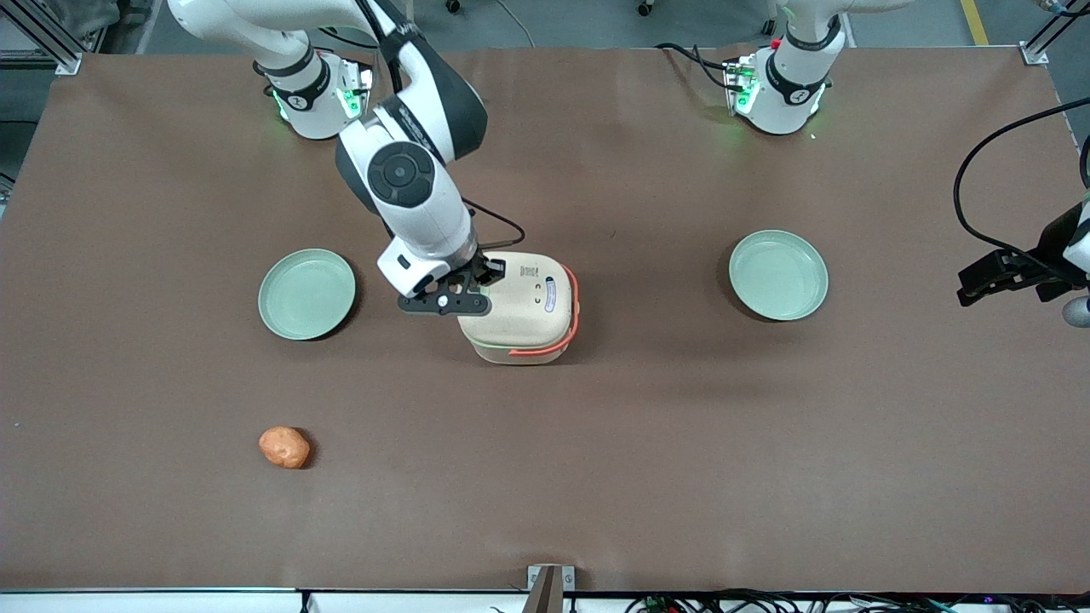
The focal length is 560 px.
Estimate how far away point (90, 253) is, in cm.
120.0
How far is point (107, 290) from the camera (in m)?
1.175
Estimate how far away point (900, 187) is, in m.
1.223
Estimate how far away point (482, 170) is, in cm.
125.2
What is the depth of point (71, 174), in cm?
127.3
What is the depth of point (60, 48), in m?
1.358
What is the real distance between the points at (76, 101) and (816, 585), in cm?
188.7
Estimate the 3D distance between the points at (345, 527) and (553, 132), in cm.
91.7
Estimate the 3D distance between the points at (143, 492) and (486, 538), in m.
0.633
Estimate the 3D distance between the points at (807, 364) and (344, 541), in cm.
92.1
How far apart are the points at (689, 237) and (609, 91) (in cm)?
40.8
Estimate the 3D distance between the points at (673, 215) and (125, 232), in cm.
118.7
